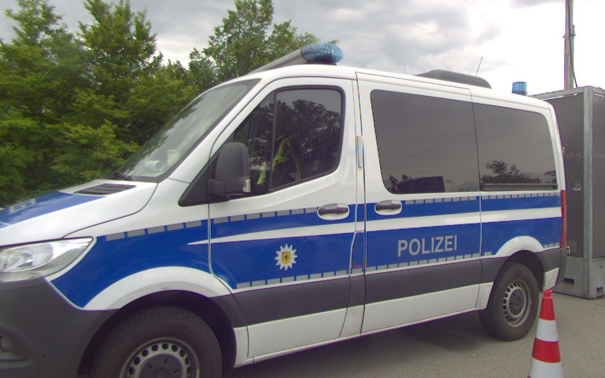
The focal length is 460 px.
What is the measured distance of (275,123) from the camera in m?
4.63

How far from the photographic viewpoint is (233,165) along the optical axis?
4.79 meters

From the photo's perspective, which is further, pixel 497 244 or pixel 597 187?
pixel 597 187

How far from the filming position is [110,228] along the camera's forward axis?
2577 mm

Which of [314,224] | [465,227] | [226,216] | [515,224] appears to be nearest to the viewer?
[226,216]

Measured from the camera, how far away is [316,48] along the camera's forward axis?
11.1 ft

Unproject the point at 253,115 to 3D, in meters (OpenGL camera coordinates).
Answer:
(-0.49, 0.72, -4.73)

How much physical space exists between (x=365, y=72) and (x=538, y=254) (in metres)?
2.58

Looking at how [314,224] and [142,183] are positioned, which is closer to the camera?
[142,183]

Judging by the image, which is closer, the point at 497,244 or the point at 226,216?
the point at 226,216

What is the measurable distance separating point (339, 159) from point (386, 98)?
0.64 metres

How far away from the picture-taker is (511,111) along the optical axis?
175 inches

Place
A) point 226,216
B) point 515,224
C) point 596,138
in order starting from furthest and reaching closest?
point 596,138
point 515,224
point 226,216

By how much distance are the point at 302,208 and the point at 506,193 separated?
87.9 inches

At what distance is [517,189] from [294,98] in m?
2.35

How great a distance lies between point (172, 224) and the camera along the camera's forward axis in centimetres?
274

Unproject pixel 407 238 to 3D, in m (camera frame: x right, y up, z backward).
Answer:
(0.83, -0.38, -3.62)

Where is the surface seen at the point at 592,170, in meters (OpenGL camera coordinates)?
(3.88, 0.23, -5.94)

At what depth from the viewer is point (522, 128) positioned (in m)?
4.46

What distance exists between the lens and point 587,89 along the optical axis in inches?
233

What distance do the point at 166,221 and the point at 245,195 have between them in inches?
83.0

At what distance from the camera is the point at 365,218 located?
11.1 ft

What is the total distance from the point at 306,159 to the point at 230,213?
101 centimetres
